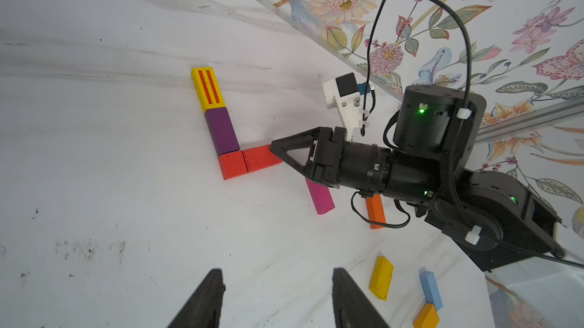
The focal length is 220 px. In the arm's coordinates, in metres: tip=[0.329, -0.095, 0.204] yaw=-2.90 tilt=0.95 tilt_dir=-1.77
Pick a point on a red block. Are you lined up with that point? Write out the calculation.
Red block: at (259, 159)
Where the gripper would land if lowered vertically: (190, 259)
Gap right in the image ≈ 0.074 m
Gap up in the image ≈ 0.120 m
Image right, in the arm's axes = (cos(yaw), sin(yaw)) = (cos(-2.90), sin(-2.90)) = (-0.971, -0.239)
Image up, in the arm's axes = (-sin(yaw), cos(yaw)) = (0.239, -0.971)
Move = gap right · image right + gap up · image up = 0.074 · (-0.971, -0.239) + 0.120 · (0.239, -0.971) = (-0.043, -0.134) m
New position = tip + move = (0.329, -0.095) + (-0.043, -0.134) = (0.286, -0.229) m
Distance to move = √((-0.043)² + (-0.134)²) = 0.141 m
Lined up (within 0.02 m)? 0.141 ≥ 0.02, so no
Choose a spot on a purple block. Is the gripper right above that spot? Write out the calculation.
Purple block: at (221, 131)
Where the gripper would land if lowered vertically: (190, 259)
Gap right in the image ≈ 0.017 m
Gap up in the image ≈ 0.147 m
Image right, in the arm's axes = (cos(yaw), sin(yaw)) = (cos(-2.90), sin(-2.90)) = (-0.971, -0.239)
Image up, in the arm's axes = (-sin(yaw), cos(yaw)) = (0.239, -0.971)
Move = gap right · image right + gap up · image up = 0.017 · (-0.971, -0.239) + 0.147 · (0.239, -0.971) = (0.019, -0.147) m
New position = tip + move = (0.329, -0.095) + (0.019, -0.147) = (0.348, -0.242) m
Distance to move = √(0.019² + (-0.147)²) = 0.148 m
Lined up (within 0.02 m)? 0.148 ≥ 0.02, so no
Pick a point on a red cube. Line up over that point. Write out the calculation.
Red cube: at (232, 165)
Where the gripper would land if lowered vertically: (190, 259)
Gap right in the image ≈ 0.036 m
Gap up in the image ≈ 0.104 m
Image right, in the arm's axes = (cos(yaw), sin(yaw)) = (cos(-2.90), sin(-2.90)) = (-0.971, -0.239)
Image up, in the arm's axes = (-sin(yaw), cos(yaw)) = (0.239, -0.971)
Move = gap right · image right + gap up · image up = 0.036 · (-0.971, -0.239) + 0.104 · (0.239, -0.971) = (-0.010, -0.110) m
New position = tip + move = (0.329, -0.095) + (-0.010, -0.110) = (0.319, -0.205) m
Distance to move = √((-0.010)² + (-0.110)²) = 0.110 m
Lined up before the move (within 0.02 m)? 0.110 ≥ 0.02, so no
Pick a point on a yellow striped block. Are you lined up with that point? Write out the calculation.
Yellow striped block: at (209, 88)
Where the gripper would land if lowered vertically: (190, 259)
Gap right in the image ≈ -0.005 m, ignoring height (the point only appears right of the landing spot because of the viewpoint)
Gap up in the image ≈ 0.201 m
Image right, in the arm's axes = (cos(yaw), sin(yaw)) = (cos(-2.90), sin(-2.90)) = (-0.971, -0.239)
Image up, in the arm's axes = (-sin(yaw), cos(yaw)) = (0.239, -0.971)
Move = gap right · image right + gap up · image up = -0.005 · (-0.971, -0.239) + 0.201 · (0.239, -0.971) = (0.053, -0.194) m
New position = tip + move = (0.329, -0.095) + (0.053, -0.194) = (0.382, -0.289) m
Distance to move = √(0.053² + (-0.194)²) = 0.201 m
Lined up (within 0.02 m)? 0.201 ≥ 0.02, so no
